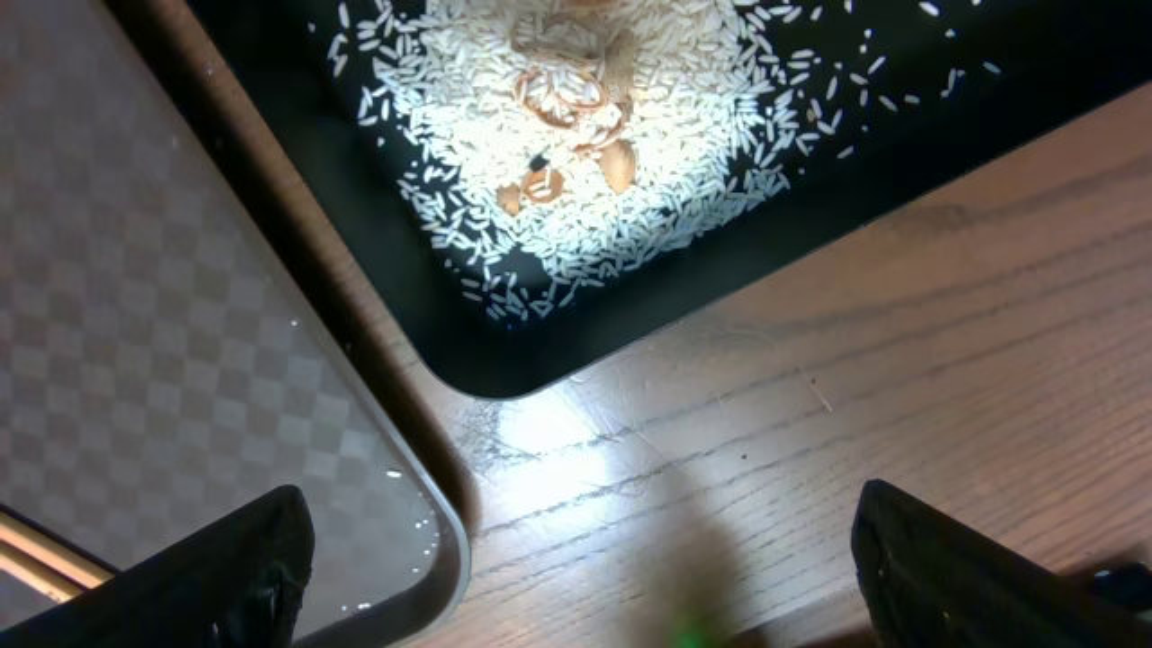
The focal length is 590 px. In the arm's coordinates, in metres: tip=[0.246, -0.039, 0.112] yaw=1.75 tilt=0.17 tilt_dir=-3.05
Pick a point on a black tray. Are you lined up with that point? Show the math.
Black tray: at (1070, 45)
Going straight down, the gripper lands at: (567, 358)
Offset right in the image ≈ 0.159 m
Offset up in the image ≈ 0.095 m
Image right, in the arm's axes = (cos(yaw), sin(yaw)) = (cos(1.75), sin(1.75)) = (-0.178, 0.984)
Image up, in the arm's axes = (-sin(yaw), cos(yaw)) = (-0.984, -0.178)
Move = offset right × image right + offset up × image up = 0.159 × (-0.178, 0.984) + 0.095 × (-0.984, -0.178) = (-0.122, 0.140) m
Target = tip + move = (0.246, -0.039) + (-0.122, 0.140) = (0.124, 0.101) m
Distance to move = √((-0.122)² + 0.140²) = 0.186 m
Lined up (within 0.02 m)? 0.186 ≥ 0.02, so no
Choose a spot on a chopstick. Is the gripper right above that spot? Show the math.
Chopstick: at (38, 551)
Going straight down, the gripper lands at: (567, 358)
Offset right in the image ≈ -0.222 m
Offset up in the image ≈ -0.098 m
Image right, in the arm's axes = (cos(yaw), sin(yaw)) = (cos(1.75), sin(1.75)) = (-0.178, 0.984)
Image up, in the arm's axes = (-sin(yaw), cos(yaw)) = (-0.984, -0.178)
Move = offset right × image right + offset up × image up = -0.222 × (-0.178, 0.984) + (-0.098) × (-0.984, -0.178) = (0.136, -0.201) m
Target = tip + move = (0.246, -0.039) + (0.136, -0.201) = (0.382, -0.240) m
Distance to move = √(0.136² + (-0.201)²) = 0.243 m
Lined up (within 0.02 m)? 0.243 ≥ 0.02, so no
